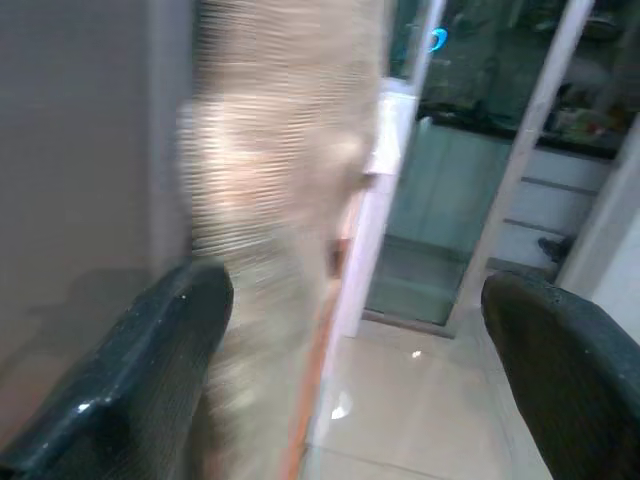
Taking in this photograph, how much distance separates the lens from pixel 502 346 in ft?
0.303

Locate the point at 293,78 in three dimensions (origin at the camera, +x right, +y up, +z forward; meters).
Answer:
(-0.008, 0.045, 0.114)

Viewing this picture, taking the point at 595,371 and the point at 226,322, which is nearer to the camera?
the point at 595,371

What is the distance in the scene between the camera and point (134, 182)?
0.312 ft

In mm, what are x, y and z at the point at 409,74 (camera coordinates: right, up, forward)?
(214, 409, 1004)

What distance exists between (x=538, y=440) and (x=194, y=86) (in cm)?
10.6

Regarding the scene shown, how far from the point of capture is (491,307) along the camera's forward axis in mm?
99

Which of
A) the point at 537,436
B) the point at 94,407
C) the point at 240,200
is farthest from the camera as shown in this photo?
the point at 240,200

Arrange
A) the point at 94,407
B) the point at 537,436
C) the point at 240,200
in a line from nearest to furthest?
the point at 94,407 < the point at 537,436 < the point at 240,200

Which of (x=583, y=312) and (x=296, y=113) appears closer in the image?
(x=583, y=312)

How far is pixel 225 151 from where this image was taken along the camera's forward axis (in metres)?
0.105

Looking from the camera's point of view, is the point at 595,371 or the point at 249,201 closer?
the point at 595,371

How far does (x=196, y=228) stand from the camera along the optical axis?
0.107 meters

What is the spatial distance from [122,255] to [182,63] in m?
0.047

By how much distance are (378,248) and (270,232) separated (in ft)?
3.379

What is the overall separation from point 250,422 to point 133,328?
0.081 m

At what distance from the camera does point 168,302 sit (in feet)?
0.231

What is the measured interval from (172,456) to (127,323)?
1.06 inches

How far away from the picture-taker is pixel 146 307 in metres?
0.068

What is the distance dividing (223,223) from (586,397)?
0.087 m

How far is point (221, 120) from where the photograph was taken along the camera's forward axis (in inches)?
4.05

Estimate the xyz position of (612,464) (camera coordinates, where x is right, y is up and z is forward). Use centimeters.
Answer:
(4.5, -3.5, 6.3)

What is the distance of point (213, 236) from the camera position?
109mm
